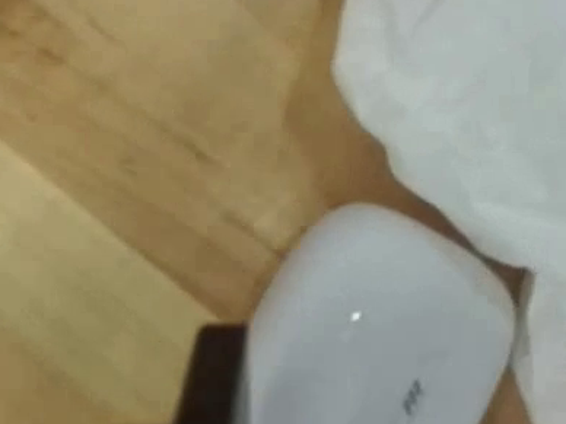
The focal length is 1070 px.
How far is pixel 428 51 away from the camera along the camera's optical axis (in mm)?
191

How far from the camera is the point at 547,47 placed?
18.2 cm

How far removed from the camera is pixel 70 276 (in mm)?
216

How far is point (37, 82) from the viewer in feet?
0.719

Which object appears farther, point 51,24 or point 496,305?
point 51,24

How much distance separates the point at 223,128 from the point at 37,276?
4.8 centimetres

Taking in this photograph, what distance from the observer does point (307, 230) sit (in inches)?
8.89

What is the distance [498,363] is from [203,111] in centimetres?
8.0

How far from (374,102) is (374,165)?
34 millimetres

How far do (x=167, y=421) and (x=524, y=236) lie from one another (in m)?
0.081

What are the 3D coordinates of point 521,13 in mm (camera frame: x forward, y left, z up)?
(183, -41, 34)

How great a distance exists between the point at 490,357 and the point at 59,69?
0.339ft

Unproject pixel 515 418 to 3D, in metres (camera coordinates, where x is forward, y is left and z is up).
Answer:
(0.229, -0.051, -0.045)

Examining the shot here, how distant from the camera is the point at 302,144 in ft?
0.747

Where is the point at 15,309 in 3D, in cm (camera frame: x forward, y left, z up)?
(21.3, 5.2, -1.9)

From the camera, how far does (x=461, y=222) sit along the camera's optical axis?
0.649ft

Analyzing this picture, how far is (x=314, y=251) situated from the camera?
204 millimetres

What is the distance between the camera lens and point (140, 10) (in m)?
0.225

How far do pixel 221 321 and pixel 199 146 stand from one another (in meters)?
0.036
